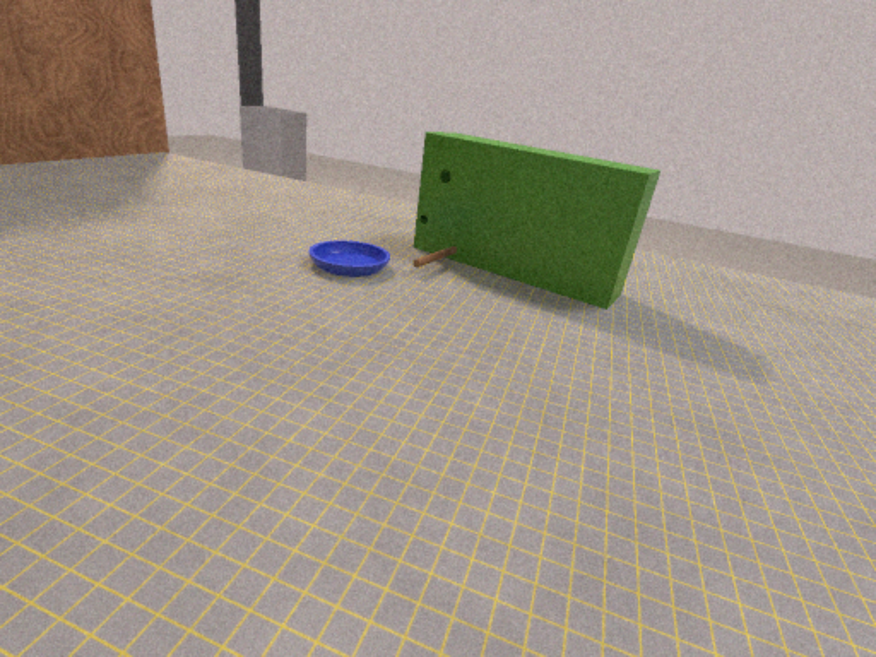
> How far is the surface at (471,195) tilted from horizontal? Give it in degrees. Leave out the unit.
90
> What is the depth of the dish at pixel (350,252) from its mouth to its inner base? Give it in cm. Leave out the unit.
0.9
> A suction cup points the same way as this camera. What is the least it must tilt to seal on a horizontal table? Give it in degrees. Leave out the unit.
64
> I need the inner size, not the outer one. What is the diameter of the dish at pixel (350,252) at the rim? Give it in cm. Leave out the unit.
6.3
